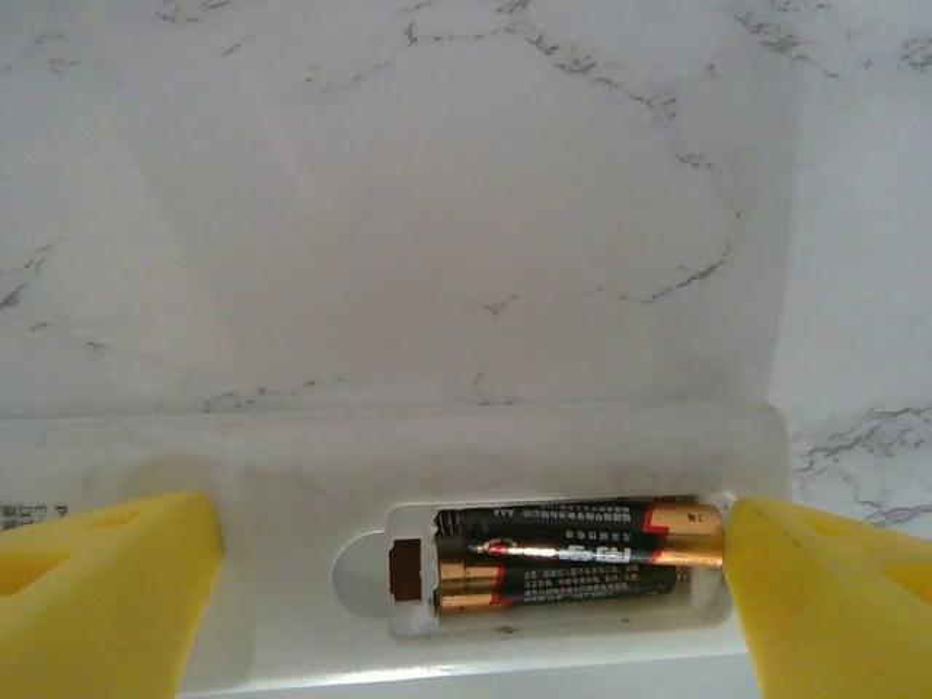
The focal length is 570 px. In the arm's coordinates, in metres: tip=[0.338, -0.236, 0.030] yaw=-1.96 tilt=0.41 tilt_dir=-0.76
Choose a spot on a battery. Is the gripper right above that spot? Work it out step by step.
Battery: at (658, 532)
Going straight down, the gripper lands at: (469, 524)
Error right in the picture ≈ 0.032 m
Error up in the picture ≈ -0.001 m
Picture right, in the arm's axes = (cos(yaw), sin(yaw)) = (cos(-1.96), sin(-1.96)) = (-0.379, -0.925)
Picture up, in the arm's axes = (-sin(yaw), cos(yaw)) = (0.925, -0.379)
Move = error right × picture right + error up × picture up = 0.032 × (-0.379, -0.925) + (-0.001) × (0.925, -0.379) = (-0.013, -0.029) m
Goal = tip + move = (0.338, -0.236) + (-0.013, -0.029) = (0.325, -0.265) m
Length of the move = √((-0.013)² + (-0.029)²) = 0.032 m
Lined up (within 0.02 m)? 0.032 ≥ 0.02, so no
